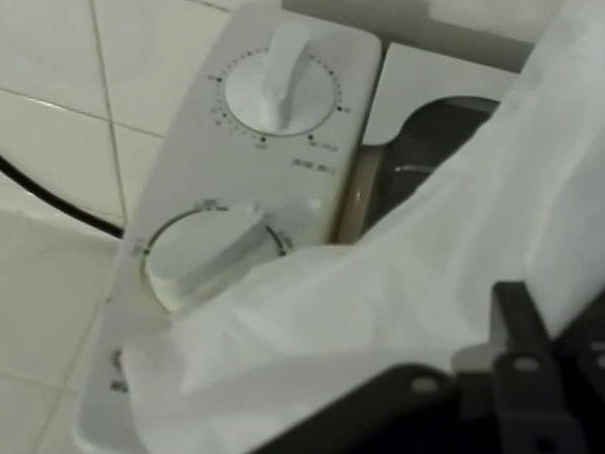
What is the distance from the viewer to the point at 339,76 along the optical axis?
0.913 feet

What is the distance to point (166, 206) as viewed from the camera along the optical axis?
24.9cm

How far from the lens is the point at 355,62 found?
0.283 metres

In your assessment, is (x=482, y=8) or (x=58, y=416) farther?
(x=58, y=416)

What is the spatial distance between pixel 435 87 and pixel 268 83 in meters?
0.070

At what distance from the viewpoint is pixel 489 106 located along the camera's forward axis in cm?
28.3

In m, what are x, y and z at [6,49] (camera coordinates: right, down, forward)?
(-0.148, -0.089, 0.399)

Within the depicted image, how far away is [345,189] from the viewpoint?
0.263 m

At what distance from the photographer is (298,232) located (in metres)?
0.246

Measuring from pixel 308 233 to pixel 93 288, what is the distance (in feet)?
1.057

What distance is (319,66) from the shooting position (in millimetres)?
278

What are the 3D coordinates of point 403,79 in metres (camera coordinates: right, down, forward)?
(0.039, -0.057, 0.285)

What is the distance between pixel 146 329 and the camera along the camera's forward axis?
0.224m

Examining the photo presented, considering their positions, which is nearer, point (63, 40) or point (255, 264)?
point (255, 264)

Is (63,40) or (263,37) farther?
(63,40)

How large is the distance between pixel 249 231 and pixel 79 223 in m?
0.341

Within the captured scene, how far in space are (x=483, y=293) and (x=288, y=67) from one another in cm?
12.5

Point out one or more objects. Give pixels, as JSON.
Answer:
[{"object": "creased white tissue", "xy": [596, 107]}]
